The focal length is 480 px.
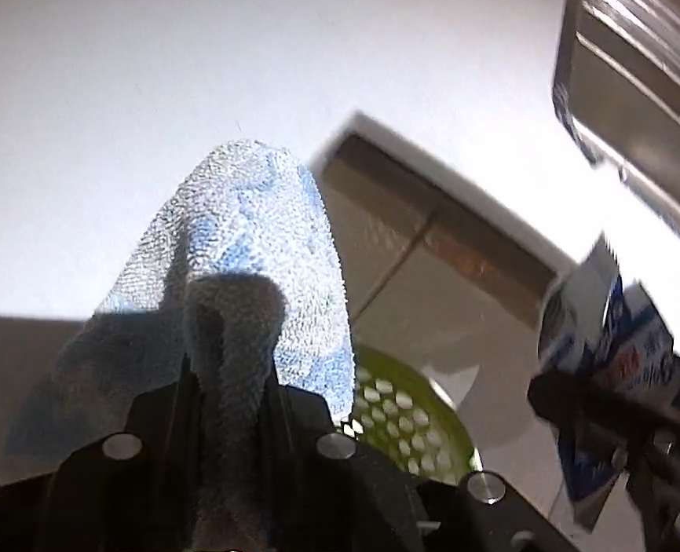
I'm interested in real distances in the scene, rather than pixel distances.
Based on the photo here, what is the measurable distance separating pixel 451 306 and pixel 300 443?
15.2 centimetres

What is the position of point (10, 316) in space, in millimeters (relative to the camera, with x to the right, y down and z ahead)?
(-129, 18, 159)

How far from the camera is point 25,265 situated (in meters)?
0.170

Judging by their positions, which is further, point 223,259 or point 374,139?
point 374,139

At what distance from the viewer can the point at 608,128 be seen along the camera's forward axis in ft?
1.128

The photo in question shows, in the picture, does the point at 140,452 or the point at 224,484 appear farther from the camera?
the point at 224,484

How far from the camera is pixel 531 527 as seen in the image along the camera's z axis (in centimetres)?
6.4

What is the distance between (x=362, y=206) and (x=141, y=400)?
0.525 ft

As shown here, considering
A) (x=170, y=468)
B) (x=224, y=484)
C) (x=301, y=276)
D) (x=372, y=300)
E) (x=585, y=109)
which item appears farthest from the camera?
(x=585, y=109)

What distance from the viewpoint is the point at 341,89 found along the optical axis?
261 mm

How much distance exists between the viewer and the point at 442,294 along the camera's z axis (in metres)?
0.221

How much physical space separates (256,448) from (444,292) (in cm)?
14.8

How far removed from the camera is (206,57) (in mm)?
248

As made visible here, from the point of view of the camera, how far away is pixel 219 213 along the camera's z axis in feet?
0.361

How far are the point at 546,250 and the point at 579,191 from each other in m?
0.061

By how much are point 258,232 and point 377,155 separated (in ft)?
0.493

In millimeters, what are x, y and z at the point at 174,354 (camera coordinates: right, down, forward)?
(-37, 18, 105)

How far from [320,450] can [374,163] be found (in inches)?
7.40

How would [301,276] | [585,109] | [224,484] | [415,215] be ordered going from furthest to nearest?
[585,109] > [415,215] > [301,276] > [224,484]

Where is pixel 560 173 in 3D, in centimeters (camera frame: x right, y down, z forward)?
(14.4, -6.1, 28.3)

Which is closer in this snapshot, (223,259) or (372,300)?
(223,259)

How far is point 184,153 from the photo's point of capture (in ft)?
0.702

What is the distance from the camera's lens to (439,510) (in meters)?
0.076
